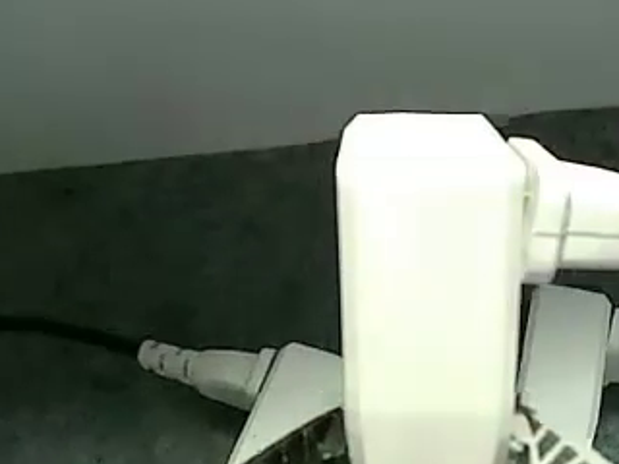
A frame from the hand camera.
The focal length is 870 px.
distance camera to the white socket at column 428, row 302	0.115m
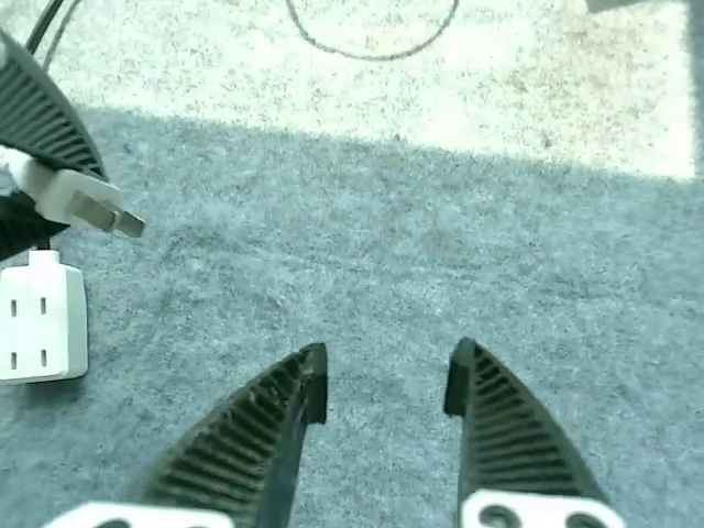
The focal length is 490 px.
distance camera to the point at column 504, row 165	0.245m
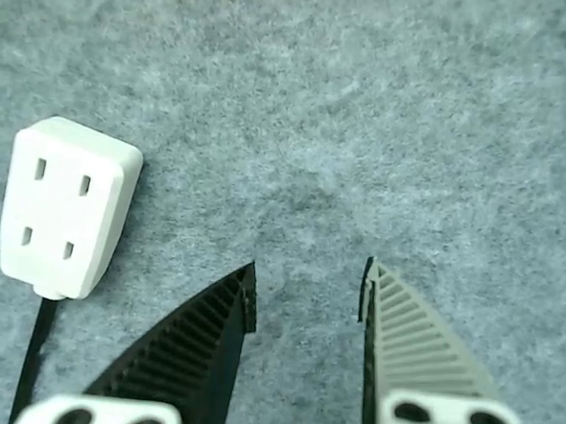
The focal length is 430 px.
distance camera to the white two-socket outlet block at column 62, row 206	0.121m
